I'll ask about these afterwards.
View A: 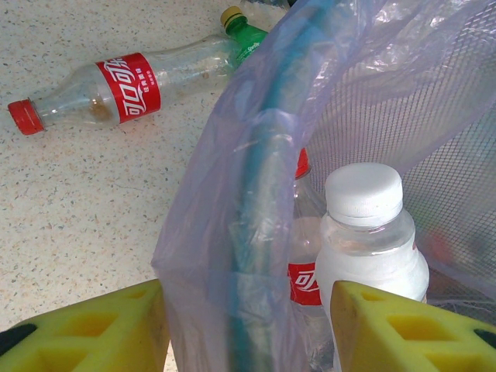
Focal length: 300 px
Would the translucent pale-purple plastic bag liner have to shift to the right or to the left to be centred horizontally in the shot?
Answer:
left
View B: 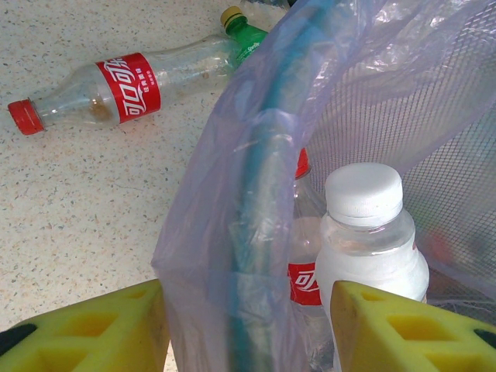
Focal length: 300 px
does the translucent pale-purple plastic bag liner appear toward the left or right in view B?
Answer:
right
